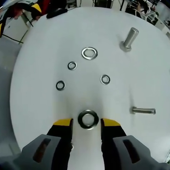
Looking at point (116, 29) and the large washer at (87, 119), what sits nearer the lens is the large washer at (87, 119).
The distance from the camera to point (95, 113) comes out to 12.2 cm.
In camera coordinates, point (84, 123) has a depth of 11.8 cm.
The camera is separated from point (83, 105) by 12.6 cm.
As for point (69, 78) and point (28, 38), the farther away is point (28, 38).
The distance from the camera to point (119, 41) comes out to 16.6 cm.
The large washer at (87, 119) lies at a distance from point (84, 123) of about 0.9 cm.
